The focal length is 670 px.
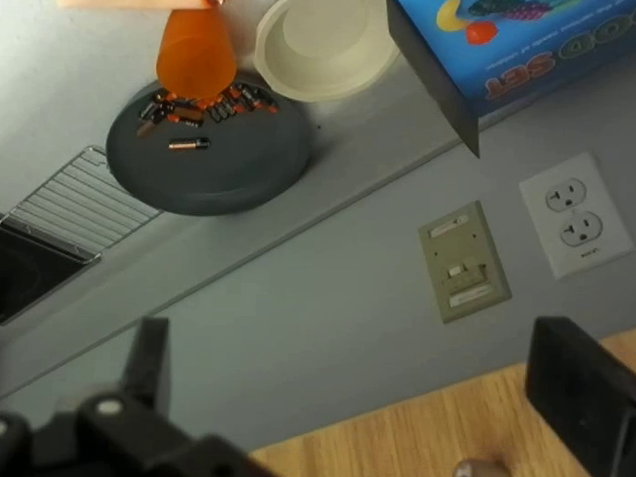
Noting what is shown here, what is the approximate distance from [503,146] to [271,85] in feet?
0.828

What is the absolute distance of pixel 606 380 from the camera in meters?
0.137

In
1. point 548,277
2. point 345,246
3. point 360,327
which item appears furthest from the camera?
point 345,246

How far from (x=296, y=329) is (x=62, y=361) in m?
0.509

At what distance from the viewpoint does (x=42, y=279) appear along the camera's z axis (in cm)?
106.8

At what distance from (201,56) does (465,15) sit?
255 mm

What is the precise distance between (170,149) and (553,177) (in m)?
0.438

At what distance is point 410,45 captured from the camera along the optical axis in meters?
0.521

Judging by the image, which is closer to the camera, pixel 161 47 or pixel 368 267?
pixel 161 47

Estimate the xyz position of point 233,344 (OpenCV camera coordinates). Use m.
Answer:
(-0.111, 0.139, 0.865)

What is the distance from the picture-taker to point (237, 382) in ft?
2.746

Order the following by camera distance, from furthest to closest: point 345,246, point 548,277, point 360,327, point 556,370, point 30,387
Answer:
point 30,387
point 345,246
point 360,327
point 548,277
point 556,370

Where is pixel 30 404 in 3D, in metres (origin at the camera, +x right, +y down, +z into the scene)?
(-0.505, 0.294, 1.110)

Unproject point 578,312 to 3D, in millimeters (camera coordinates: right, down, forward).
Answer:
(223, 65, 622)

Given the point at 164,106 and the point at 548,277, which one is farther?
the point at 164,106

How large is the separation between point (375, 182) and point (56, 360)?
0.653 meters

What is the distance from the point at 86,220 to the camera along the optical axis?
3.122ft

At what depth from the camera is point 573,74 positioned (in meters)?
0.629

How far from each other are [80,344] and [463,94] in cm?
76.6

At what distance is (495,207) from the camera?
2.336 feet

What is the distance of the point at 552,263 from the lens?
65.3 cm

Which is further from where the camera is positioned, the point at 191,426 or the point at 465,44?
the point at 191,426

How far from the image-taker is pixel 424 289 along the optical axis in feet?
2.379
